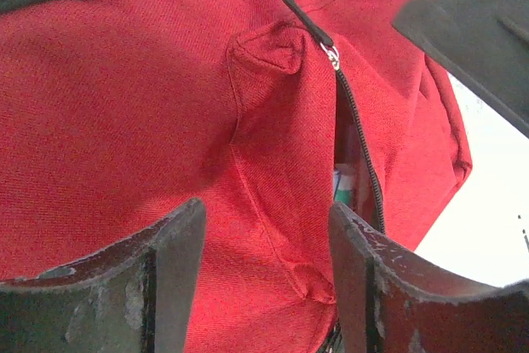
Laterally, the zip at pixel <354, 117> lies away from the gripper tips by 5 cm right.
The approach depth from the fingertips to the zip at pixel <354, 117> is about 7 cm.
